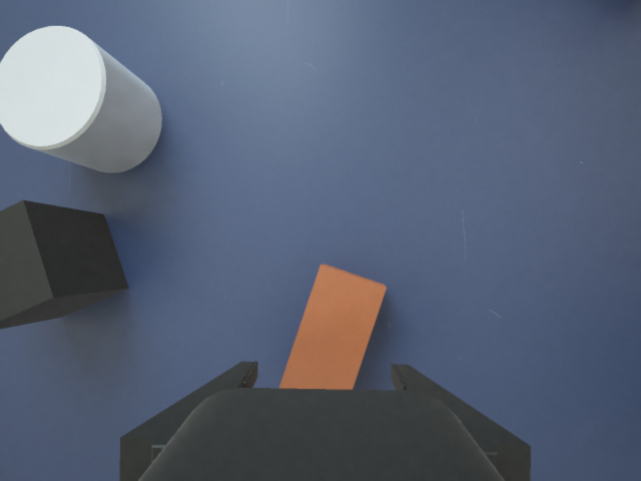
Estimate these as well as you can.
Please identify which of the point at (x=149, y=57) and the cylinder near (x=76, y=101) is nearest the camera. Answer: The cylinder near (x=76, y=101).
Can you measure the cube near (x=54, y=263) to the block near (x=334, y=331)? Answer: 0.136 meters.
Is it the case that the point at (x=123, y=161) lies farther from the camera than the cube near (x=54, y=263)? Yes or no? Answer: Yes.
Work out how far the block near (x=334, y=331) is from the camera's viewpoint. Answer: 0.159 meters.
